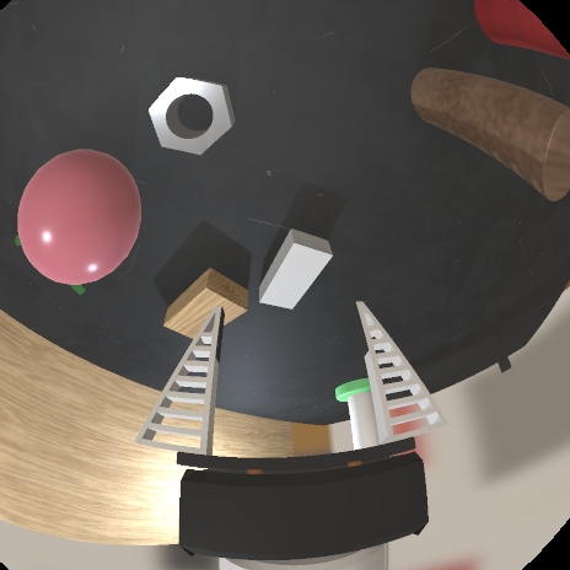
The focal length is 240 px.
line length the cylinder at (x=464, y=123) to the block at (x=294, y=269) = 12.3 cm
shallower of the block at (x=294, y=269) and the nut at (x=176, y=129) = the nut
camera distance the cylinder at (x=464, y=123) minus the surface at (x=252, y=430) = -68.5 cm
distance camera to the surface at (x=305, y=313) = 21.3 cm
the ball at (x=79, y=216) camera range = 6.0 cm
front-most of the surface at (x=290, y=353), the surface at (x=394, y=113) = the surface at (x=394, y=113)
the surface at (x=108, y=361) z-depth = 28.8 cm
